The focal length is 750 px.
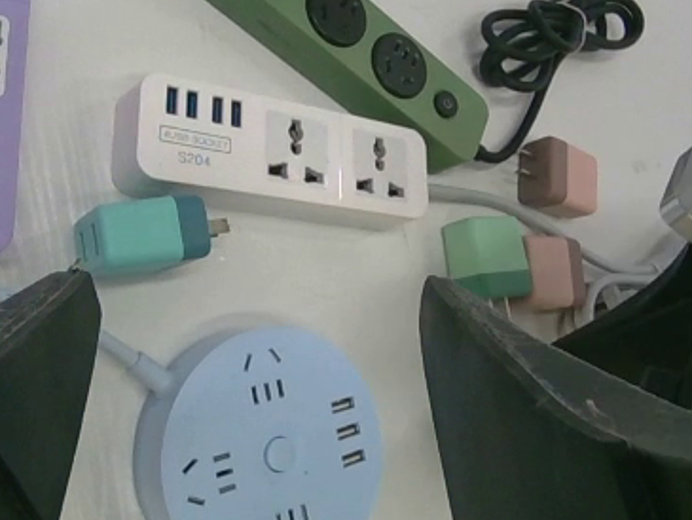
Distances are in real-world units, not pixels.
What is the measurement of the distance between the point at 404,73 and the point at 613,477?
13.62 inches

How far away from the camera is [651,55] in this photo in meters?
0.590

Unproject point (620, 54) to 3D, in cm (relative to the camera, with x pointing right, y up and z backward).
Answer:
(20.5, 15.5, -56.5)

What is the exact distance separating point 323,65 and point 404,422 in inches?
7.42

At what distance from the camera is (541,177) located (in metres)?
0.463

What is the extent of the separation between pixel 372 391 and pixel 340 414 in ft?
0.165

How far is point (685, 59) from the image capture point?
61.9cm

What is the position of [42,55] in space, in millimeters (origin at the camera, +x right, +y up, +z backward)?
(-133, 89, -308)

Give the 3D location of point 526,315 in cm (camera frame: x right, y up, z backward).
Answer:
(10.6, -3.3, -45.9)

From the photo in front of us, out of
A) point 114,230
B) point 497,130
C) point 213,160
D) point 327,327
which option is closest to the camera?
point 114,230

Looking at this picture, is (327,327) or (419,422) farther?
(419,422)

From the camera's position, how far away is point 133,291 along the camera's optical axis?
319 mm

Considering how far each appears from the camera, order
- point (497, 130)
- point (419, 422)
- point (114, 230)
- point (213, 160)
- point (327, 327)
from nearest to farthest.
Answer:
point (114, 230), point (213, 160), point (327, 327), point (419, 422), point (497, 130)

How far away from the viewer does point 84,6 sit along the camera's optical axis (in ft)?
1.057

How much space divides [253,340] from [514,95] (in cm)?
26.4

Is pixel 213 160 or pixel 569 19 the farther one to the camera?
pixel 569 19

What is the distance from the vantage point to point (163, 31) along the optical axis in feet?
1.130

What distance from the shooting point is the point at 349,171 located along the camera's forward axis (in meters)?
0.359

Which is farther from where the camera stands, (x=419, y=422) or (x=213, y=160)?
(x=419, y=422)

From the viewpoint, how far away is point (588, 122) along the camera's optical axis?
1.733ft

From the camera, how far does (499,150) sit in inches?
18.46

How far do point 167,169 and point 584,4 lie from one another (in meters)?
0.341

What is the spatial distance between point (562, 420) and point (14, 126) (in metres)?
0.249
